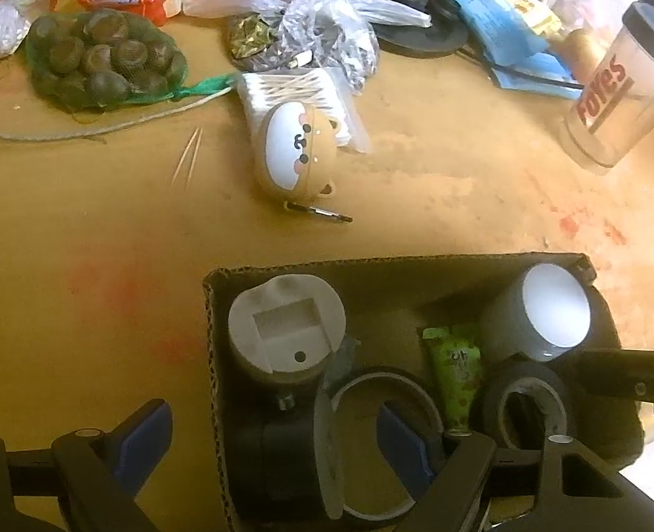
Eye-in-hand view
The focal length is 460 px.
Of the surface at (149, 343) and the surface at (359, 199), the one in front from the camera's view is the surface at (149, 343).
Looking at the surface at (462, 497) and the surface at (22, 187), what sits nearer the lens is the surface at (462, 497).
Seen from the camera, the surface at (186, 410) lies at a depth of 246 mm.
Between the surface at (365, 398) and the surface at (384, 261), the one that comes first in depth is the surface at (384, 261).
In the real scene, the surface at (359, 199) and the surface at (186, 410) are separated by 188 mm, point to point.
